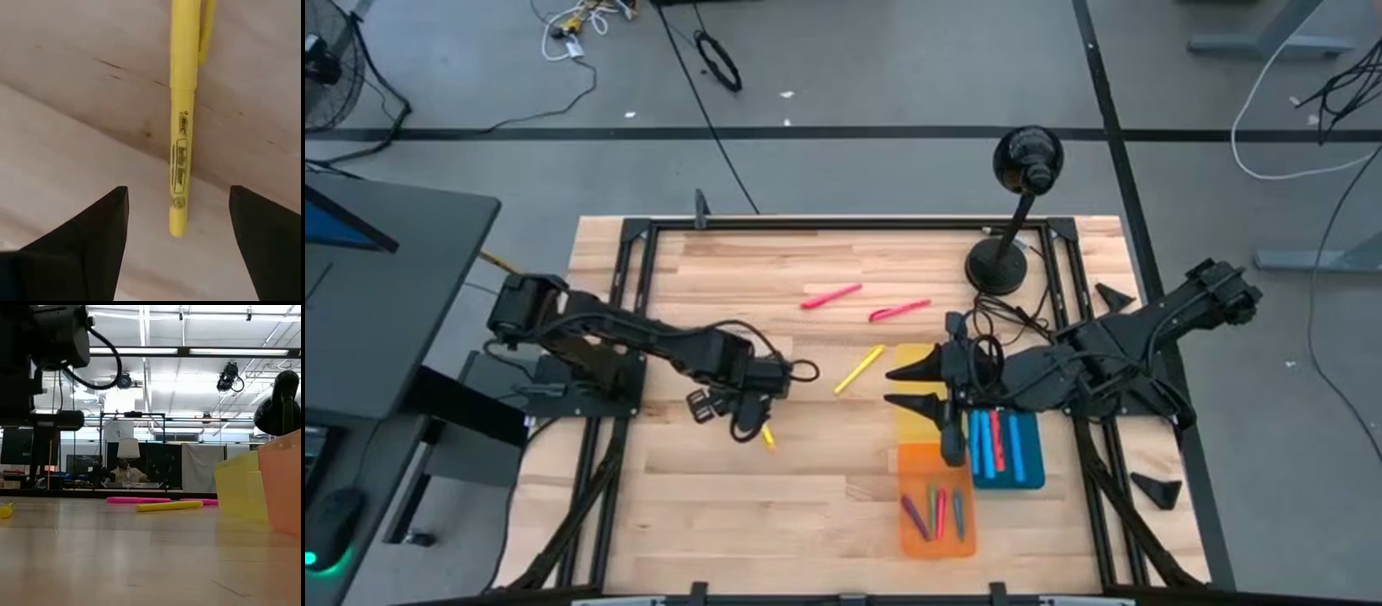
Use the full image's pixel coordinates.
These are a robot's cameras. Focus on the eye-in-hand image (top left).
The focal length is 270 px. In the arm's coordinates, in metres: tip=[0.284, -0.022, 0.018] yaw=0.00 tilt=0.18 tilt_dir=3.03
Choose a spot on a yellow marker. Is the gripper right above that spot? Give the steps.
Yellow marker: pixel (179, 126)
Where the gripper would land: (186, 177)
Error right in the image ≈ -0.004 m
Error up in the image ≈ 0.026 m
Image right, in the arm's axes = (cos(yaw), sin(yaw)) = (cos(0.00), sin(0.00)) = (1.000, 0.000)
Image up, in the arm's axes = (-sin(yaw), cos(yaw)) = (0.000, 1.000)
Move = error right × image right + error up × image up = -0.004 × (1.000, 0.000) + 0.026 × (0.000, 1.000) = (-0.004, 0.026) m
Goal = tip + move = (0.284, -0.022) + (-0.004, 0.026) = (0.280, 0.004) m
Length of the move = √((-0.004)² + 0.026²) = 0.026 m
Lined up (within 0.02 m)? 0.026 ≥ 0.02, so no
